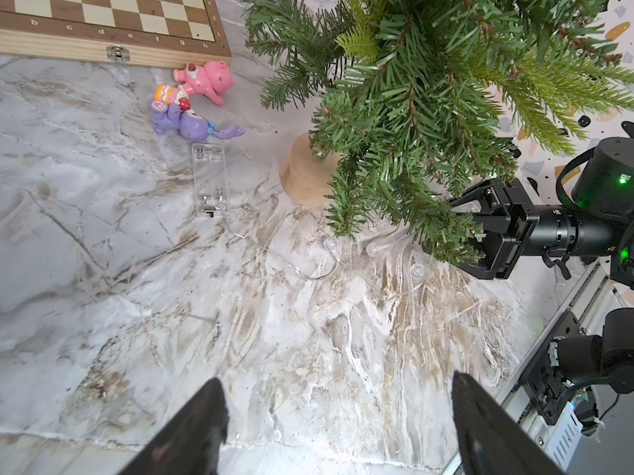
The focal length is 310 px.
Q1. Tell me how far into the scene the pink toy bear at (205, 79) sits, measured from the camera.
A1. 36.4cm

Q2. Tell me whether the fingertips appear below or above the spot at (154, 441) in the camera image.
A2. above

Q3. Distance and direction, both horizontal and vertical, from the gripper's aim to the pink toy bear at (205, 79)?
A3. left 16.2cm, up 6.1cm

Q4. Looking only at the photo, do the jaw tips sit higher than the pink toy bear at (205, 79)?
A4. no

